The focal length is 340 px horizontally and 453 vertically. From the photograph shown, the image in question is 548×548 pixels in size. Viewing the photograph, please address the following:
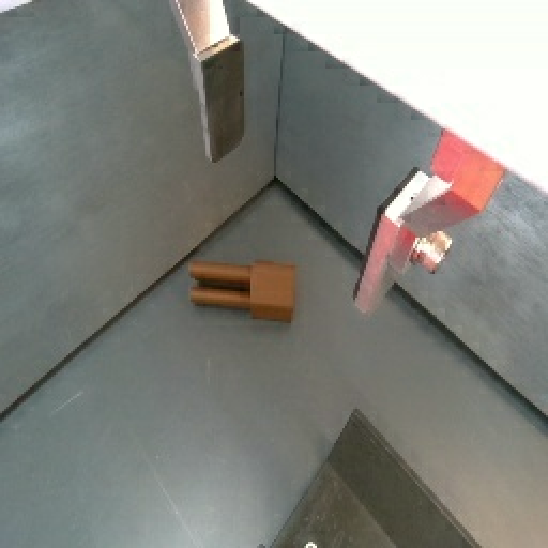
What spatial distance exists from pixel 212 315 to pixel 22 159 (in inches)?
7.51

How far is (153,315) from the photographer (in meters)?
0.330

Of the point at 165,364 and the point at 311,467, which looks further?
the point at 165,364

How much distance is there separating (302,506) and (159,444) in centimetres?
12.1

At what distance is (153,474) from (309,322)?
0.168 meters

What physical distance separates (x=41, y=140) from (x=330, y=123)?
0.924 feet

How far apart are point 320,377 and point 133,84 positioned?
0.893ft

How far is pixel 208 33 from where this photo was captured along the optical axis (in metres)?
0.121

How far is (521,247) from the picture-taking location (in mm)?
284

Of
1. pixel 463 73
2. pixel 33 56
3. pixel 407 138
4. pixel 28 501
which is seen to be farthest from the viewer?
pixel 407 138

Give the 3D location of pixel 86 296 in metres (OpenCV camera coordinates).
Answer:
(-0.167, 0.014, 0.307)

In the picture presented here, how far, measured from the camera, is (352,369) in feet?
0.997

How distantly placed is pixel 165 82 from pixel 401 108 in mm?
238

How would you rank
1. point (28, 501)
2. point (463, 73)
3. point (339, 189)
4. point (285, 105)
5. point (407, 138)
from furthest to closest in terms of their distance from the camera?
1. point (285, 105)
2. point (339, 189)
3. point (407, 138)
4. point (28, 501)
5. point (463, 73)

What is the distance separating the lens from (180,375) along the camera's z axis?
0.987 ft

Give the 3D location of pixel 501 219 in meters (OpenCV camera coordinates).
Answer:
(0.206, -0.037, 0.292)

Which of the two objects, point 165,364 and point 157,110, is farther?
point 157,110

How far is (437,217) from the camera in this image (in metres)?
0.096

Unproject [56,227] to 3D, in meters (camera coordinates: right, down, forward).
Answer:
(-0.186, -0.032, 0.293)

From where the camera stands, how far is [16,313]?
28.0 cm

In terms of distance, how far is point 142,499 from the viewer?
0.835ft

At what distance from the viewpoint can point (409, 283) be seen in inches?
12.92

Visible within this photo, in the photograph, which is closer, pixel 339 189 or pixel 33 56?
pixel 33 56
